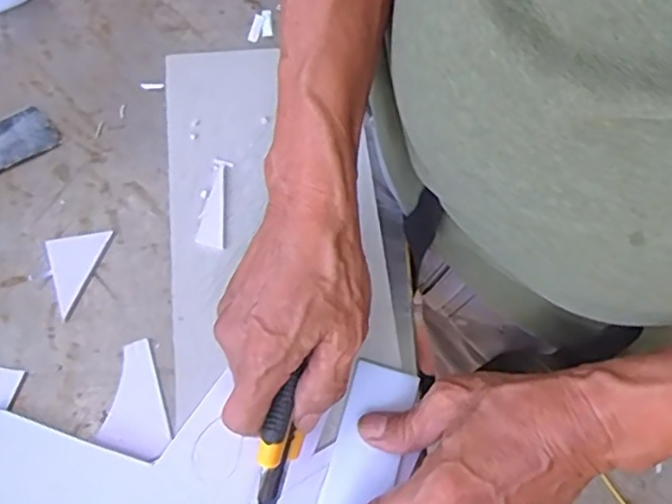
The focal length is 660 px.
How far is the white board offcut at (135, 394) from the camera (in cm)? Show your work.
Edges: (147, 338), (111, 449)
True span: about 6.9 cm
Span in pixels = sqrt((147 - 111)^2 + (449 - 338)^2) = 117 px
Distance = focal length * true span / span in pixels = 660 * 6.9 / 117 = 38.9 cm
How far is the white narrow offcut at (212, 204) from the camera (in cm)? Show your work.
Edges: (218, 164), (217, 250)
True span: about 5.7 cm
Span in pixels = sqrt((218 - 217)^2 + (250 - 164)^2) = 86 px
Distance = focal length * true span / span in pixels = 660 * 5.7 / 86 = 43.7 cm
